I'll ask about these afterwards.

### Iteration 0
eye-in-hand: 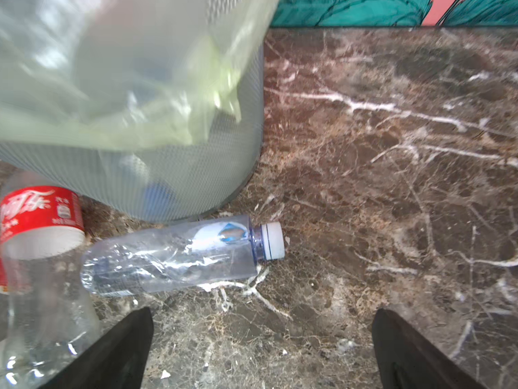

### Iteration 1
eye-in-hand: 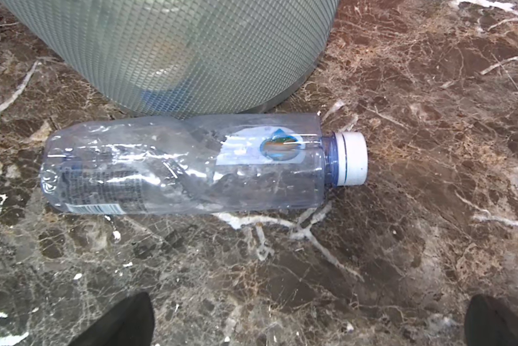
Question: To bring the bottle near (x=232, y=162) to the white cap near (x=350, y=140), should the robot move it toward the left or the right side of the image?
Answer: Right.

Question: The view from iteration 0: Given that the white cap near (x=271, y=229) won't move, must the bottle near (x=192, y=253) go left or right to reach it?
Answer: Right.

